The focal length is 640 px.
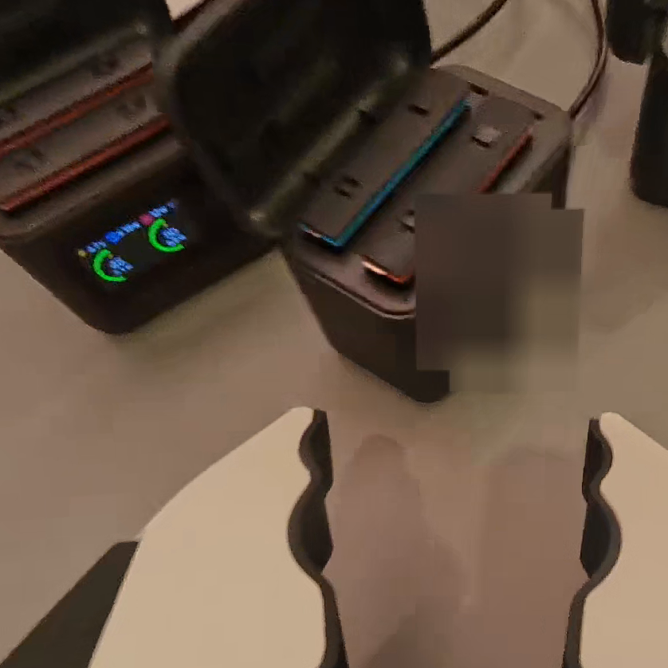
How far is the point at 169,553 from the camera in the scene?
89mm

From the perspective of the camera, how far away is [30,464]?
0.218 meters

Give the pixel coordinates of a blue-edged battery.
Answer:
[401, 174]

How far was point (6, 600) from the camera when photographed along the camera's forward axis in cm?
19.5

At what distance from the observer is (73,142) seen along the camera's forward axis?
0.202m

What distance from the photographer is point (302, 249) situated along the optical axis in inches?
6.68
